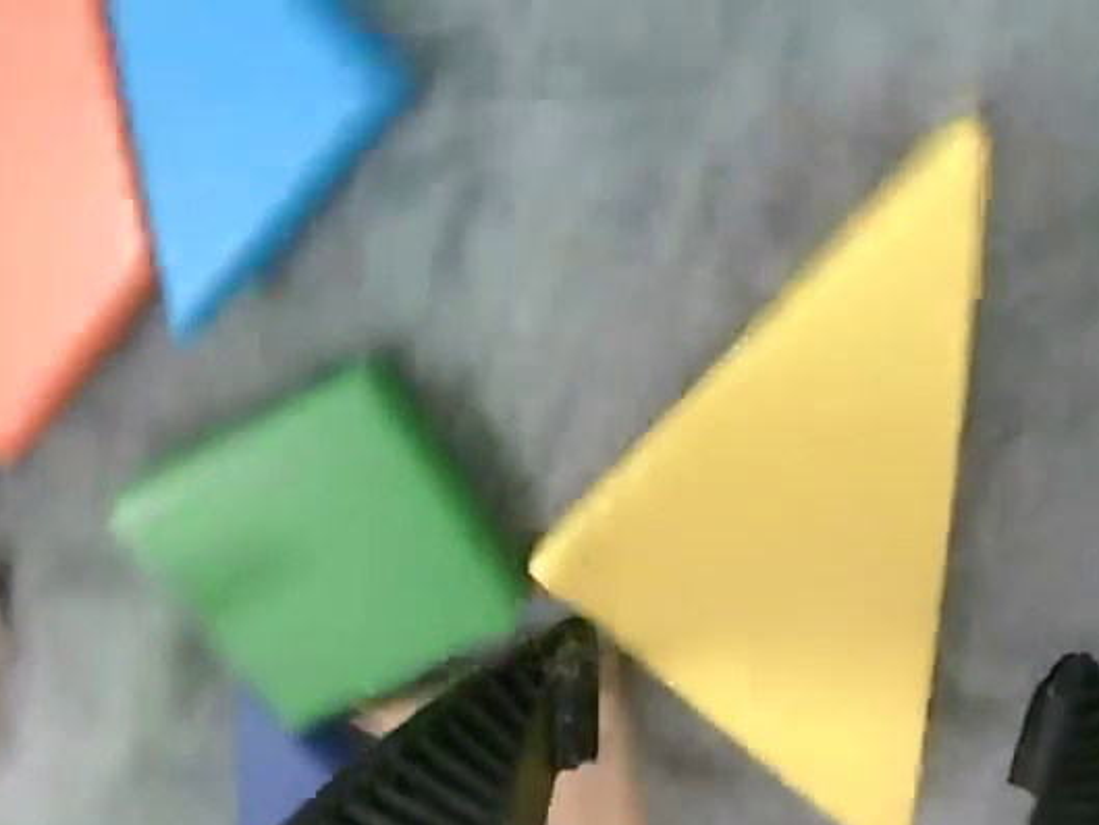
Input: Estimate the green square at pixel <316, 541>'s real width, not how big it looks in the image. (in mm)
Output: 38 mm
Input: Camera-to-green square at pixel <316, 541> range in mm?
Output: 109 mm
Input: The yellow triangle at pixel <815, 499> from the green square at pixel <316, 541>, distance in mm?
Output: 58 mm
